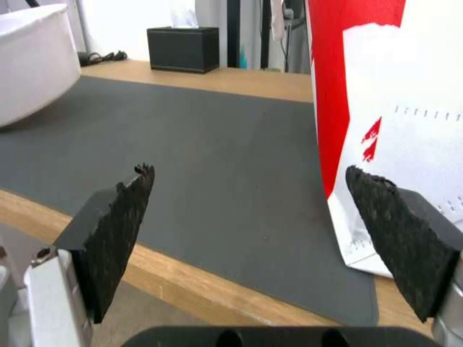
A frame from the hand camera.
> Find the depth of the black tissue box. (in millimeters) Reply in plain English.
Approximately 731 millimetres.
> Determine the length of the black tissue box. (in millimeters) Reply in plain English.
Best guess, 229 millimetres.
